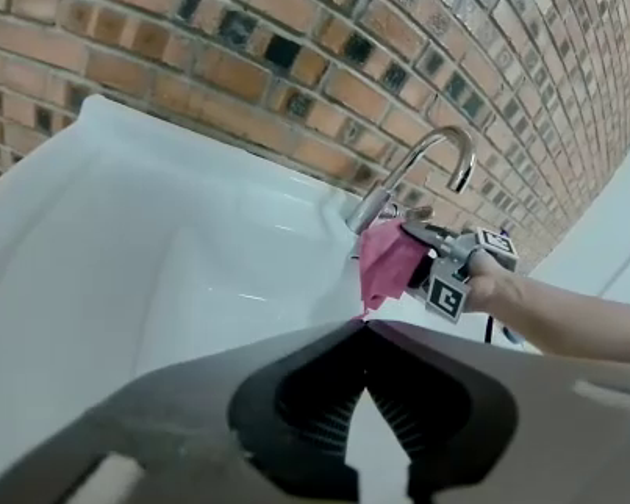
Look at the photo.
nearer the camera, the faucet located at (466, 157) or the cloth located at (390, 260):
The faucet.
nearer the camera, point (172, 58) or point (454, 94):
Point (172, 58).
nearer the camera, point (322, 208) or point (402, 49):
Point (402, 49).
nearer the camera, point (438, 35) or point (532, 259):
Point (438, 35).
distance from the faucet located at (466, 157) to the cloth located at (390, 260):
198 mm.
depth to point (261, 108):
326 mm.
